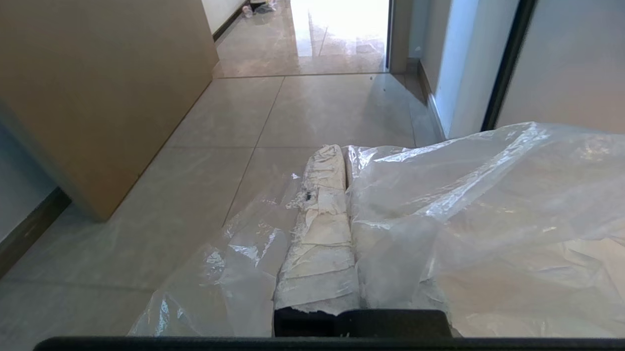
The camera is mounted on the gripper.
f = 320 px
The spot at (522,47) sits 0.8 metres from the camera.
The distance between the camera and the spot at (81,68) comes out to 0.9 metres.
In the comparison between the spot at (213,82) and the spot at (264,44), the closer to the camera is the spot at (213,82).
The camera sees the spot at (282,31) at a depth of 2.2 metres.
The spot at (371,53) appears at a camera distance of 1.8 metres.
